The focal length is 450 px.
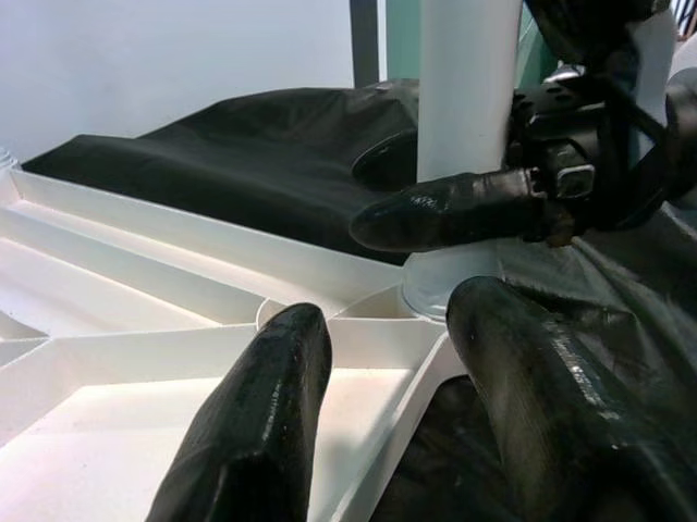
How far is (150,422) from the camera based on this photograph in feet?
0.632

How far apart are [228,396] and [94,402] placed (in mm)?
176

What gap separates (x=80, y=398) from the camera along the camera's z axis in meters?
0.205

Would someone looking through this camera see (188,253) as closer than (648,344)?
No

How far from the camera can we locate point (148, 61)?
556mm

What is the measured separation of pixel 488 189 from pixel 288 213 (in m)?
0.203

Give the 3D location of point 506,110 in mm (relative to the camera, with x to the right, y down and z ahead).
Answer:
(60, -58, 174)

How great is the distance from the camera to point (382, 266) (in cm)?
23.0

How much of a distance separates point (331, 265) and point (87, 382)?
13.2 cm

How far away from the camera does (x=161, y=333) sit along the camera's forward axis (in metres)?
0.203

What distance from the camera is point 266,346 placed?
0.247 feet

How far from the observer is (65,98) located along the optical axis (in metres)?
0.507

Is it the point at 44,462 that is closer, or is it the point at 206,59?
the point at 44,462

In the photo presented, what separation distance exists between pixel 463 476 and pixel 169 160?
386 millimetres

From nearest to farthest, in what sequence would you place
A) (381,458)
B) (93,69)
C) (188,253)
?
(381,458) → (188,253) → (93,69)

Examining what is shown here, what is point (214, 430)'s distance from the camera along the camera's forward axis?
0.060 meters

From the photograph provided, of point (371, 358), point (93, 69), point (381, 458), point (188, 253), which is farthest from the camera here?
point (93, 69)

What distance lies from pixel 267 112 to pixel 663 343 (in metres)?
0.468

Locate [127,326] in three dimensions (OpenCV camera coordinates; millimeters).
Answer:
(-125, 38, 245)

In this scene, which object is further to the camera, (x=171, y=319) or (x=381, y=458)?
(x=171, y=319)

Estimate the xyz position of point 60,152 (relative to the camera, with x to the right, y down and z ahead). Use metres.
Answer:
(-0.308, -0.112, 0.463)

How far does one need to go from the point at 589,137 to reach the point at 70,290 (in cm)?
29.5

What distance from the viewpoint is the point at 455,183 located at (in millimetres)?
172
